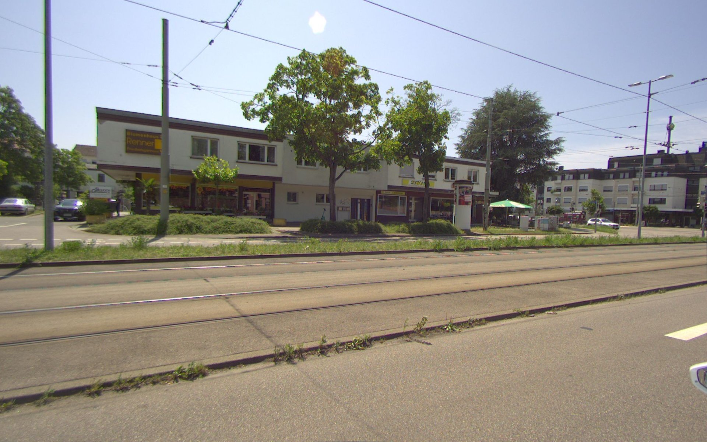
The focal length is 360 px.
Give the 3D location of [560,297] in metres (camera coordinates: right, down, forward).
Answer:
(3.84, 1.33, 6.81)

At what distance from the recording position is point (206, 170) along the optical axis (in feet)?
77.1

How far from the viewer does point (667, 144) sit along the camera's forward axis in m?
20.4

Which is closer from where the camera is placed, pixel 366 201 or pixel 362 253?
pixel 362 253

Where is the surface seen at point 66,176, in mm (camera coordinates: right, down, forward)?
(-47665, -7441, 59650)

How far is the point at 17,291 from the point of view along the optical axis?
6.01m

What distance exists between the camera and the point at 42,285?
21.4 ft

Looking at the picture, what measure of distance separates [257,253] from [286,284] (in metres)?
3.69

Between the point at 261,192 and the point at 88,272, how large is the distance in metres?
24.7

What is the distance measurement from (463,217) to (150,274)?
25.4m

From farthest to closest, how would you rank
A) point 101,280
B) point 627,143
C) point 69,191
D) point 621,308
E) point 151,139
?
point 69,191, point 151,139, point 627,143, point 101,280, point 621,308

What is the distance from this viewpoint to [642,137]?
78.3 feet

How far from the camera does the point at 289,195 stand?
31556 millimetres

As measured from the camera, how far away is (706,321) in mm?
5677

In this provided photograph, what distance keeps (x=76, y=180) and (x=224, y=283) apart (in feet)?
224

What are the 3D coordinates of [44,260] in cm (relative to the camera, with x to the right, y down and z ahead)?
(-702, 79, 816)

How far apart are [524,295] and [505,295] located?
36 cm

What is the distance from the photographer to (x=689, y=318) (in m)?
5.82

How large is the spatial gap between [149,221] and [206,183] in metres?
10.2

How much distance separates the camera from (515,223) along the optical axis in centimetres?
4161

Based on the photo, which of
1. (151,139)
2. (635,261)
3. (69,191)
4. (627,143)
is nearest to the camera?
(635,261)

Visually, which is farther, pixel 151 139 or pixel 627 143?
pixel 151 139

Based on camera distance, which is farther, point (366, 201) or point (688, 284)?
point (366, 201)
